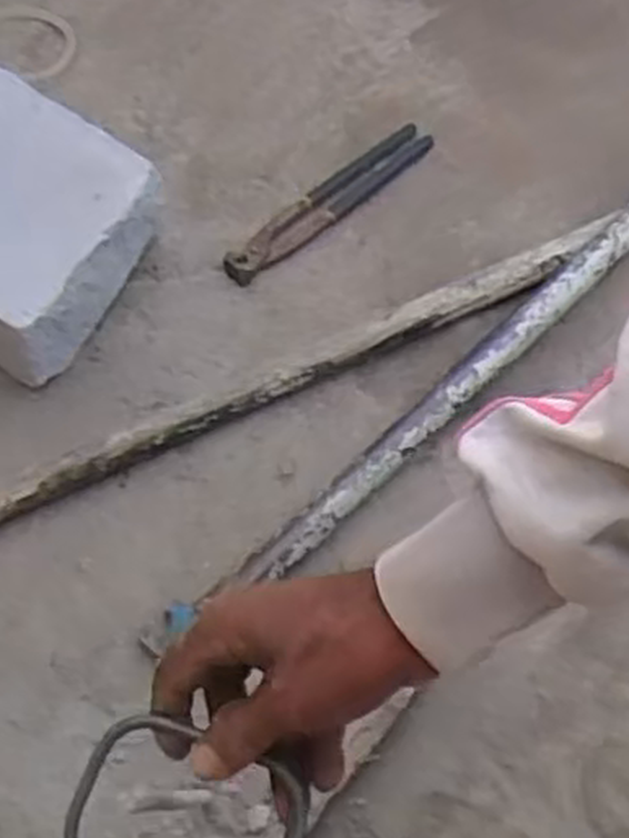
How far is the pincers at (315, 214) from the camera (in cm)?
95.5
